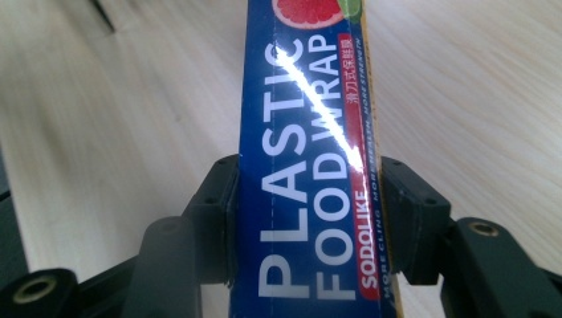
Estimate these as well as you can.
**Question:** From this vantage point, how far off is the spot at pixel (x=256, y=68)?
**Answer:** 92 mm or so.

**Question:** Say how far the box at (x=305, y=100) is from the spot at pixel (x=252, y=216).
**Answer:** approx 37 mm

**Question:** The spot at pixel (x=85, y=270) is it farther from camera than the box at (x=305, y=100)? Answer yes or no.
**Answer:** yes

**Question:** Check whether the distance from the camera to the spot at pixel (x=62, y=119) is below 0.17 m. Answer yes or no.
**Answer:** no

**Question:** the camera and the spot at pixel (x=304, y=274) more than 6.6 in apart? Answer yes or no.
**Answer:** no

